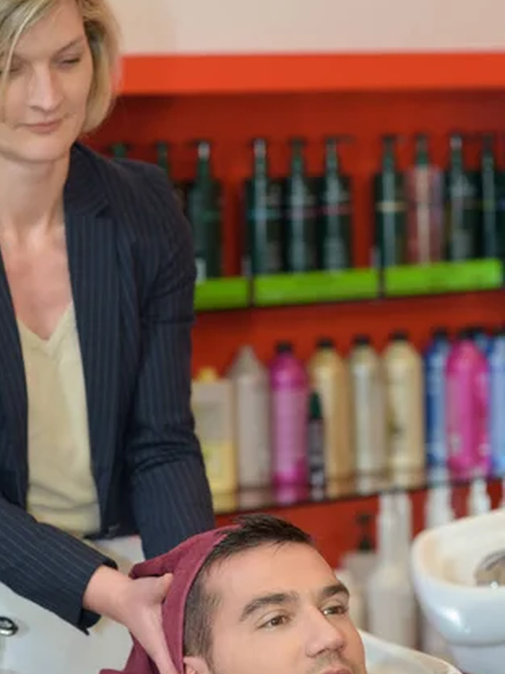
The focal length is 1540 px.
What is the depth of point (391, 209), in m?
3.295
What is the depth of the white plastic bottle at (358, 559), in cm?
336.9
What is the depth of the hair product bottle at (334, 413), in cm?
328.1
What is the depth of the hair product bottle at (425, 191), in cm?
332.4
